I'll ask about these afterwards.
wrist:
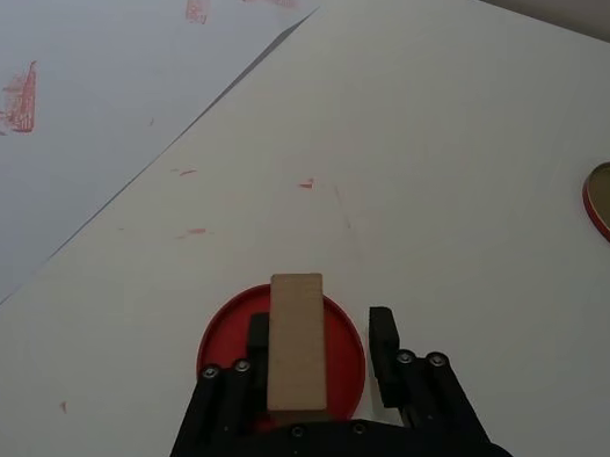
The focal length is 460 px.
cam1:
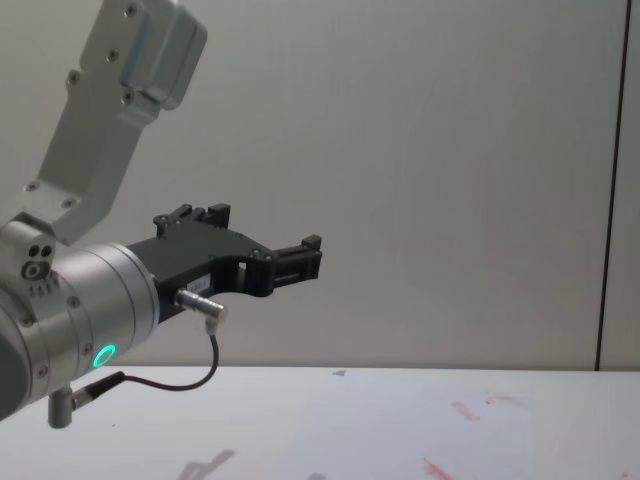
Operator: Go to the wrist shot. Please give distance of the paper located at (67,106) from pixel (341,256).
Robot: 166 mm
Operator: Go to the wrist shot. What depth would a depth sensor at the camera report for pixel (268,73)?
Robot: 275 mm
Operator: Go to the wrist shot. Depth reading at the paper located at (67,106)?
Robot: 241 mm
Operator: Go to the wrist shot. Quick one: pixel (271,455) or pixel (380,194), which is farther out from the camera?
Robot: pixel (380,194)
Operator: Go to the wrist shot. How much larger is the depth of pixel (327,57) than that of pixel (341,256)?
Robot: 69 mm
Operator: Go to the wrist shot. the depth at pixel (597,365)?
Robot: 213 mm
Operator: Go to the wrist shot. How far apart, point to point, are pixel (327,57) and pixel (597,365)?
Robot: 227 mm
